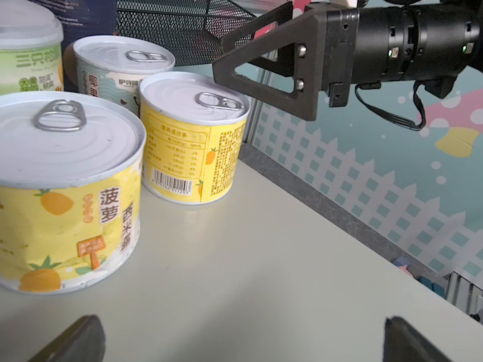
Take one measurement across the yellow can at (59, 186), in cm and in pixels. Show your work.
Physical size ≈ 9.5 cm
Opposite edges: (26, 92), (94, 283)
Size in the image = √((94 − 26)² + (283 − 92)²) = 203 px
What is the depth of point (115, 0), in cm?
25.4
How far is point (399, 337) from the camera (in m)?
0.09
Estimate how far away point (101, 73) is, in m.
0.20
